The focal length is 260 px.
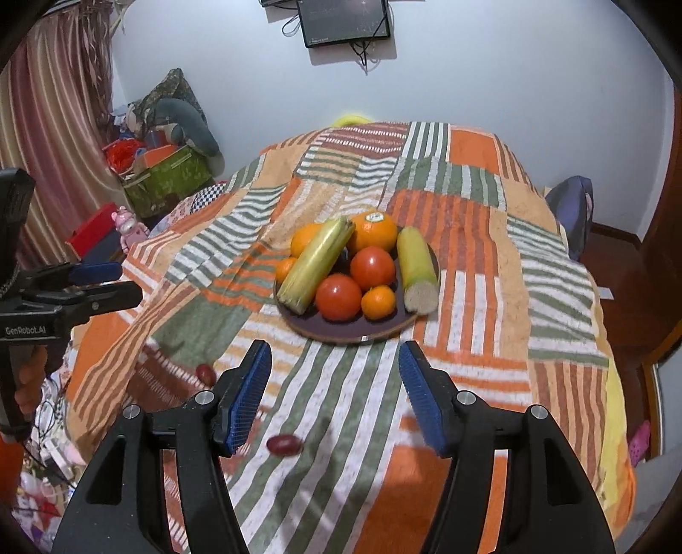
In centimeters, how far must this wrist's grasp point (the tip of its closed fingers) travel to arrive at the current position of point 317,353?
12.0

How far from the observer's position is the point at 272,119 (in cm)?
122.0

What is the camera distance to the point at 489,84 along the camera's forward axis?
78.6 centimetres

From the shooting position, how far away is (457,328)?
232 millimetres

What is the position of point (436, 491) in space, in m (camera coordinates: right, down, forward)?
(0.074, 0.149, 0.134)

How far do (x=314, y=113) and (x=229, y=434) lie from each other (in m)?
1.43

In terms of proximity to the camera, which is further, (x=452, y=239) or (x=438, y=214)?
(x=438, y=214)

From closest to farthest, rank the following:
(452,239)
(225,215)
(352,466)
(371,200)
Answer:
(352,466)
(452,239)
(371,200)
(225,215)

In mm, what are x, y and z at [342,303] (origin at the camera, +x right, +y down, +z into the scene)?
(9, 19, 252)

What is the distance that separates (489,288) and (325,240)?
18.7 cm

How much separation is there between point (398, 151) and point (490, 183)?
0.20 m

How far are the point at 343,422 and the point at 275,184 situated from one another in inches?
18.88

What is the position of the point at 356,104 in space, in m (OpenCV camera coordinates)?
(0.114, -0.871, 1.073)

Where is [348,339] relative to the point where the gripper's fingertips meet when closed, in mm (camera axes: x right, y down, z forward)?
(13, 15, 105)

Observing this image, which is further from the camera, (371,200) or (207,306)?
(371,200)

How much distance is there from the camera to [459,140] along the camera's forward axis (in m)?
0.50

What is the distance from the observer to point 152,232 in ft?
3.01

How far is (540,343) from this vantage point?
19.9 centimetres

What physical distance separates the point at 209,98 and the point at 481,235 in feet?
5.32

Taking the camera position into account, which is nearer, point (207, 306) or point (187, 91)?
point (207, 306)

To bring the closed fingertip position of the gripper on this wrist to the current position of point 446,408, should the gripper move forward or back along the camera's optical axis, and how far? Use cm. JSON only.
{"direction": "back", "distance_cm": 5.9}

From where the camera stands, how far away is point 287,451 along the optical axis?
0.17 m

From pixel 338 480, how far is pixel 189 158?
170.3 centimetres

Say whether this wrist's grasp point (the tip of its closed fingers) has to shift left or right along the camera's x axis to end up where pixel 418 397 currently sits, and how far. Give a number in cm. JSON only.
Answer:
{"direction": "right", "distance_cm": 3.0}

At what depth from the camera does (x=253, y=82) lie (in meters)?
1.06

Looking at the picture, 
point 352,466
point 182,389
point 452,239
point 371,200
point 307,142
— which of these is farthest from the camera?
point 307,142

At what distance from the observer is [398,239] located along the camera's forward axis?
0.967ft
